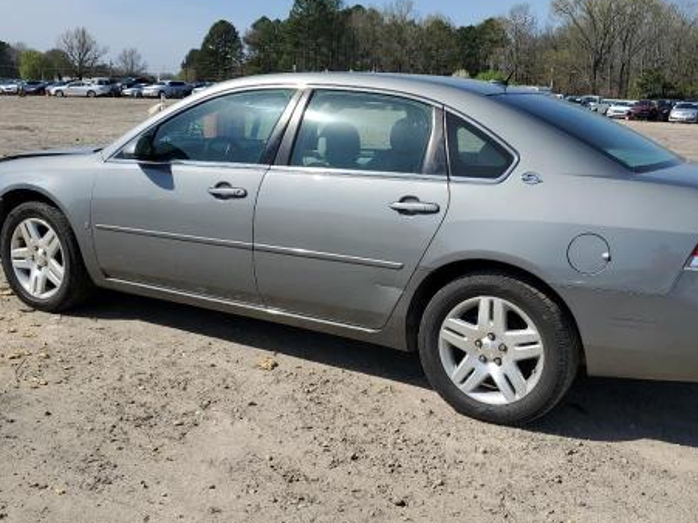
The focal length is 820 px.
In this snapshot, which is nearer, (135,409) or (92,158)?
(135,409)

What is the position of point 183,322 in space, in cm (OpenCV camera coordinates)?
(-110, 41, 553)

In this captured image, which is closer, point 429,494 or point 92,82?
point 429,494

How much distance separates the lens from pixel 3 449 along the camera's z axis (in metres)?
3.70

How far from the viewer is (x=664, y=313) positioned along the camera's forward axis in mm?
3498

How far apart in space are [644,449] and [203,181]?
2773 mm

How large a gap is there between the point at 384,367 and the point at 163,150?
73.3 inches

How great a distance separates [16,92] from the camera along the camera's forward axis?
73.2 meters

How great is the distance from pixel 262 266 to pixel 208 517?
167 cm

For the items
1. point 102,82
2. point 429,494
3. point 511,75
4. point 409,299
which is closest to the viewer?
point 429,494

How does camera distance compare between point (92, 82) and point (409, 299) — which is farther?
point (92, 82)

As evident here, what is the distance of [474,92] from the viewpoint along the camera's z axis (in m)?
4.25

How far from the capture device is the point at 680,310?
3.47 metres

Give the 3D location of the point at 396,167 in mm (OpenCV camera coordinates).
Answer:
(247, -479, 4192)

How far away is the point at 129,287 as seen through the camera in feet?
17.2

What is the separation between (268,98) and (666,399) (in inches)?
109

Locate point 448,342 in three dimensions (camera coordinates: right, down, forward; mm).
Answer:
(491, 403, 4032)

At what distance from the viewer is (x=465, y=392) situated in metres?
4.01

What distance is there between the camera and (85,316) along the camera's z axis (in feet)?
18.4

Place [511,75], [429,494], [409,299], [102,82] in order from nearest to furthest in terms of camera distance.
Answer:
[429,494], [409,299], [511,75], [102,82]

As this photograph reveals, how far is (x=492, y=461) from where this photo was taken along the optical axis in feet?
11.9

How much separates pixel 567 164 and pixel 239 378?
2.12 metres

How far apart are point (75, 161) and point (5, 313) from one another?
45.4 inches
